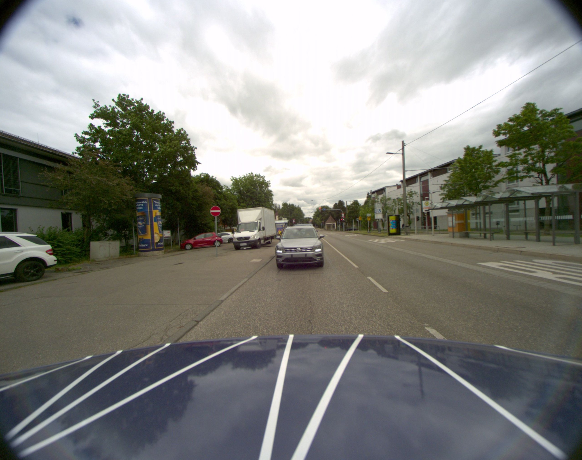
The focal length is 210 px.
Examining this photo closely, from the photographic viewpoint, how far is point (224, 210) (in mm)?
31581

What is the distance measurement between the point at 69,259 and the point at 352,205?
6783 cm

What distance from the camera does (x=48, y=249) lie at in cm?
805

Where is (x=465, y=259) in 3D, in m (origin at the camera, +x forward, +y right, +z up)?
(8.93, 7.58, -1.27)

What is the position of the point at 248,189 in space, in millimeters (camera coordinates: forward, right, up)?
(53153, -10927, 10378)

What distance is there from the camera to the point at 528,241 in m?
11.5

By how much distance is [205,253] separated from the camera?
15.6 m

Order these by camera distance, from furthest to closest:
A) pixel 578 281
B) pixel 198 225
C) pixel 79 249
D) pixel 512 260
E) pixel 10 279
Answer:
pixel 198 225 > pixel 79 249 > pixel 512 260 > pixel 10 279 > pixel 578 281

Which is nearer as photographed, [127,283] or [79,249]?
[127,283]

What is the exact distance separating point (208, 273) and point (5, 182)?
15.2m

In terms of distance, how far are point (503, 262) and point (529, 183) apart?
24697 millimetres

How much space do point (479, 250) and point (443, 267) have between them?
4480 millimetres

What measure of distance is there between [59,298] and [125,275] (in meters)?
2.75

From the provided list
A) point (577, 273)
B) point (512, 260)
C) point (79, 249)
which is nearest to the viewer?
point (577, 273)

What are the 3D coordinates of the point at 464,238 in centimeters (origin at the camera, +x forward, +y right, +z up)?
(1496, 1265, -64)

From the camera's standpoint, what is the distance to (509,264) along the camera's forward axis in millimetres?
7453

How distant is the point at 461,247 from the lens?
1155cm

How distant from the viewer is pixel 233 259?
11.3 meters

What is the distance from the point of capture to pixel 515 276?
609cm

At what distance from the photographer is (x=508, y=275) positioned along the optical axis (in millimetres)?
6283

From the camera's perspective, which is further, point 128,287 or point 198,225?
point 198,225

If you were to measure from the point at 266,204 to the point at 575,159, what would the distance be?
157 ft
